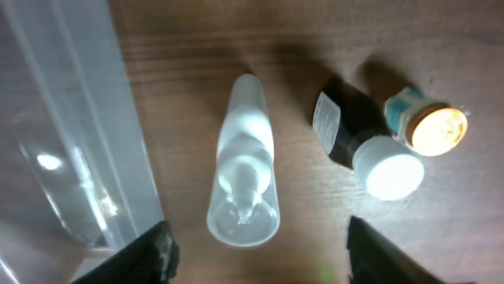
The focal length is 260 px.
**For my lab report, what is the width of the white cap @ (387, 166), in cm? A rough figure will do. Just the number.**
3

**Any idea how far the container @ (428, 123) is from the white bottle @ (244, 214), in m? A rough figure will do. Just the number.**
0.16

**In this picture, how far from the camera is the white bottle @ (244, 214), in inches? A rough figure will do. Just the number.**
4

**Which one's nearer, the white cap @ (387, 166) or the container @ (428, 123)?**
white cap

